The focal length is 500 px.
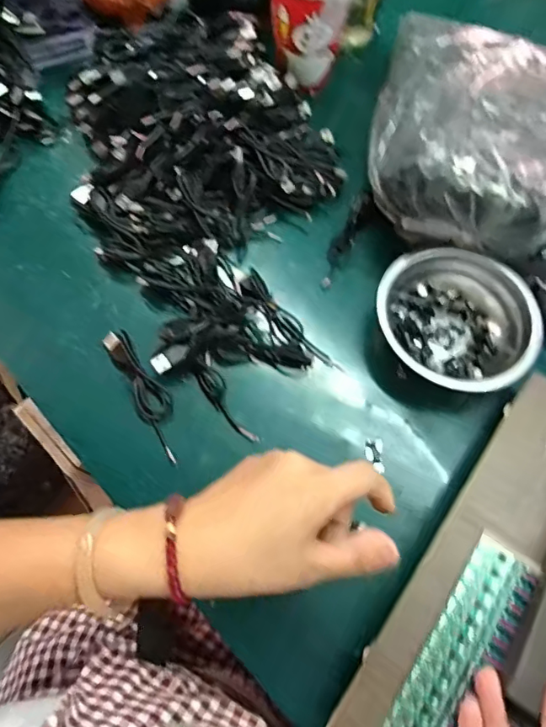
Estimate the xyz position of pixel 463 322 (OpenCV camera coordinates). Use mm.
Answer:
(168, -37, 462)

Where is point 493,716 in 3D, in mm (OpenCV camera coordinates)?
(128, 207, 310)

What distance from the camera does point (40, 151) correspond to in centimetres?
50.7

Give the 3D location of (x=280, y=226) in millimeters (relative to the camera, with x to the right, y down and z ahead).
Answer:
(5, -134, 491)

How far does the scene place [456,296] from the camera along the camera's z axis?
464 mm

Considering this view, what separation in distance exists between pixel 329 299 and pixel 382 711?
1.037ft

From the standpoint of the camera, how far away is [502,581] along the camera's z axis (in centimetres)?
35.2

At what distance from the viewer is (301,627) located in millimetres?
386

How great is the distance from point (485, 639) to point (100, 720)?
9.39 inches

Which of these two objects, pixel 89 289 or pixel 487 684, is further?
pixel 89 289

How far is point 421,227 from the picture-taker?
434mm

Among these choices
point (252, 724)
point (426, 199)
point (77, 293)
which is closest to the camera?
point (252, 724)

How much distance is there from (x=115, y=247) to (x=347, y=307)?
0.731 feet

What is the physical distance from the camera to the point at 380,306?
1.393 feet

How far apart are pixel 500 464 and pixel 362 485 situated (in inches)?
5.81

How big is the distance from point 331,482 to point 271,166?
1.028 feet

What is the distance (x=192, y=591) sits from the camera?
26.9 cm

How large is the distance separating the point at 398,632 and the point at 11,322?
0.394m

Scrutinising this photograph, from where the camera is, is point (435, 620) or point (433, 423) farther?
point (433, 423)

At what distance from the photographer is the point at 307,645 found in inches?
15.04

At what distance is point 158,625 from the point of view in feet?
1.503

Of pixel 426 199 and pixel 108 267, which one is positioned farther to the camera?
pixel 108 267

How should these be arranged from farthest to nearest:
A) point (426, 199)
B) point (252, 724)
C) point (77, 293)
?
point (77, 293)
point (426, 199)
point (252, 724)
